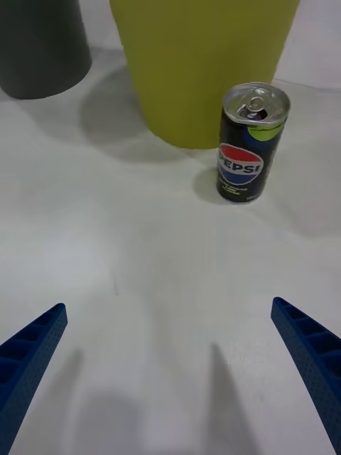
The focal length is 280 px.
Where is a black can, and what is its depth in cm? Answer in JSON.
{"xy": [249, 144], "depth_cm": 22.4}
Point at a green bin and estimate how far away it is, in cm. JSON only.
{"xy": [199, 63], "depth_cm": 24.4}
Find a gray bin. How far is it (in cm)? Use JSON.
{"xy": [38, 46], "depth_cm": 36.2}
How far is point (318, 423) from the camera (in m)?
0.192
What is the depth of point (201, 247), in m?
0.271
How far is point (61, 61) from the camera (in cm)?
39.4
